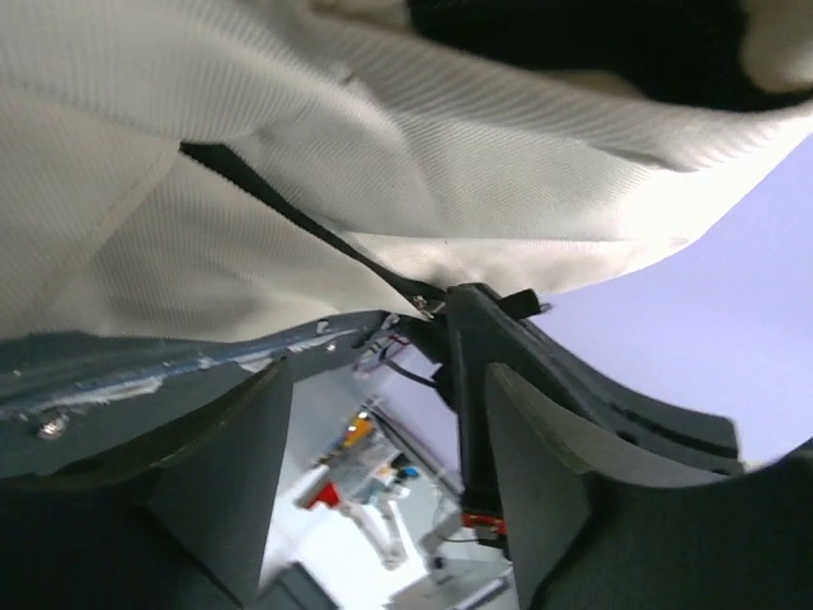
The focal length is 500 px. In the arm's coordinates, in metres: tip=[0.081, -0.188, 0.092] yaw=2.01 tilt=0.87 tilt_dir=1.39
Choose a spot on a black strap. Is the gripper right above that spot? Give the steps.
Black strap: pixel (219, 158)
Going straight down, the gripper lands at: (301, 284)
Error right in the picture: about 0.004 m
Error up in the picture: about 0.055 m
Picture right, in the arm's axes = (cos(yaw), sin(yaw)) = (cos(2.01), sin(2.01)) = (-0.425, 0.905)
Picture up, in the arm's axes = (-sin(yaw), cos(yaw)) = (-0.905, -0.425)
Move = error right * picture right + error up * picture up = 0.004 * (-0.425, 0.905) + 0.055 * (-0.905, -0.425) = (-0.051, -0.020) m
New position = tip + move = (0.081, -0.188) + (-0.051, -0.020) = (0.030, -0.208) m
Distance to move = sqrt((-0.051)^2 + (-0.020)^2) = 0.055 m
Lined up (within 0.02 m)? 0.055 >= 0.02, so no
